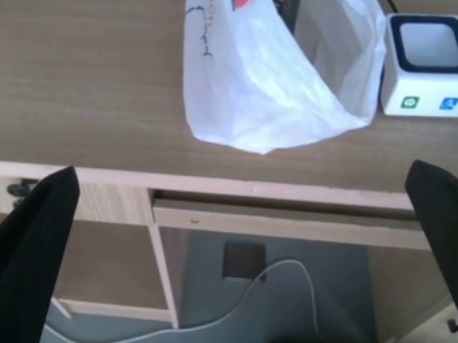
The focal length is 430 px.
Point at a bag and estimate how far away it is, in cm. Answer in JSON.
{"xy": [281, 89], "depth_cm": 38.0}
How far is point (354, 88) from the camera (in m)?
0.437
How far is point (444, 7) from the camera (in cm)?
63.3
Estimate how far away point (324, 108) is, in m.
0.383
